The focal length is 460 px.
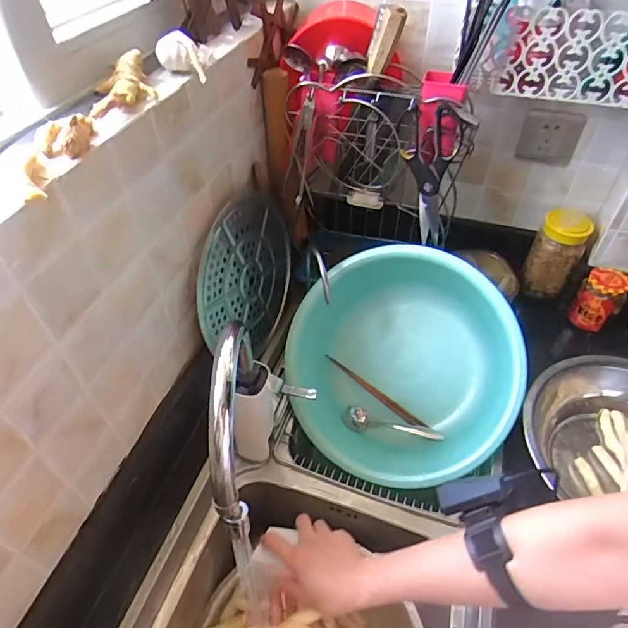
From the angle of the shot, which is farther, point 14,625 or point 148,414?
point 148,414

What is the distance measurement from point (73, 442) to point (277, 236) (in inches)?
18.23

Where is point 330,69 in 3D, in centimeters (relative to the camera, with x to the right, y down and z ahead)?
(2.5, -37.0, 69.7)

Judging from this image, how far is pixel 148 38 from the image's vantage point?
0.539 metres

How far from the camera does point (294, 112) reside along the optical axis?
2.354ft

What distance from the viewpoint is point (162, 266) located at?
1.871ft

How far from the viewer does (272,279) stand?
2.719 feet

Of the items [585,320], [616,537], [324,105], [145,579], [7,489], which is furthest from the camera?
[585,320]

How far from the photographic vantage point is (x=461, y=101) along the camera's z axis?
64.8 centimetres

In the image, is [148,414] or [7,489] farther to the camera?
[148,414]

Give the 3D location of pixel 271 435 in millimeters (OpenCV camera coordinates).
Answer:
(-68, 194, 742)

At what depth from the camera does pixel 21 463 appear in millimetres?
423

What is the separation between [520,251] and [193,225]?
649mm

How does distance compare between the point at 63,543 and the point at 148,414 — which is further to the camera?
the point at 148,414

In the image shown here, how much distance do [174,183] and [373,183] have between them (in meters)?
0.341

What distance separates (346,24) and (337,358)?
1.773 feet

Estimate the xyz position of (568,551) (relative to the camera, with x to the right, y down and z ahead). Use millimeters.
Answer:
(206, 193, 376)

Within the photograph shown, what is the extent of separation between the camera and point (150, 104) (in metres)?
0.490

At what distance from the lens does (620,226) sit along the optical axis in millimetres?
782

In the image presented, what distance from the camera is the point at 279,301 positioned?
2.780 feet

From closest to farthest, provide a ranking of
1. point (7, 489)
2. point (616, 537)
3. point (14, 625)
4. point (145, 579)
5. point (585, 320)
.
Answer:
point (616, 537) < point (7, 489) < point (14, 625) < point (145, 579) < point (585, 320)

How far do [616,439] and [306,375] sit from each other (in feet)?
1.654

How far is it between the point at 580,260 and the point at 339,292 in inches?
17.71
